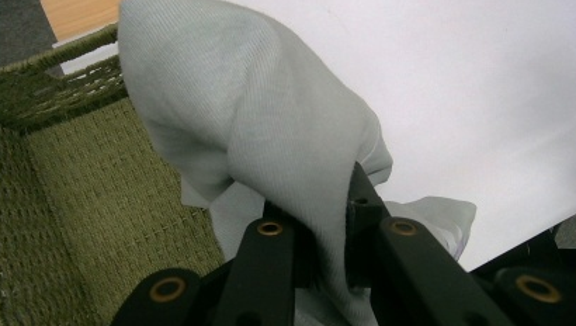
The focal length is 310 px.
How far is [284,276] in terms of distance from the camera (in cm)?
5.9

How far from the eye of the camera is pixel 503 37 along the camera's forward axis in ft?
1.434

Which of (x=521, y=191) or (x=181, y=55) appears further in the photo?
(x=521, y=191)

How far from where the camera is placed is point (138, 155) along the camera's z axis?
37.9 centimetres

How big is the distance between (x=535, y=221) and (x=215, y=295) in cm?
50.4

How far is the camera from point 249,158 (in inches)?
3.06

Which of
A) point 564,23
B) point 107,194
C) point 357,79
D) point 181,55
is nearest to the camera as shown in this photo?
point 181,55

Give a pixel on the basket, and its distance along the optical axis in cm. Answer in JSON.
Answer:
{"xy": [80, 190], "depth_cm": 37.0}

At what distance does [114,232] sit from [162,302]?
1.212 feet

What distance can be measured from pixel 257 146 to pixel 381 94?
375 millimetres

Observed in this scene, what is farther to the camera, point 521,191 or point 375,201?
point 521,191

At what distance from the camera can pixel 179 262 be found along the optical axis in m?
0.369

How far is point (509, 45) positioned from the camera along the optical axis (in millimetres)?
437

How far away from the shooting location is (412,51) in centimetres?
42.4

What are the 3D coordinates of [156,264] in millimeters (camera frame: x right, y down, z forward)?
(-159, 123, 367)

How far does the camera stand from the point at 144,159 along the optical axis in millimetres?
379

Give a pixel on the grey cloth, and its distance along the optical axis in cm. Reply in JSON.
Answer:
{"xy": [257, 127], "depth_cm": 7.5}

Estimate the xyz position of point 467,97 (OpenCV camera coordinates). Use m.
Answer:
(0.251, -0.092, 0.425)
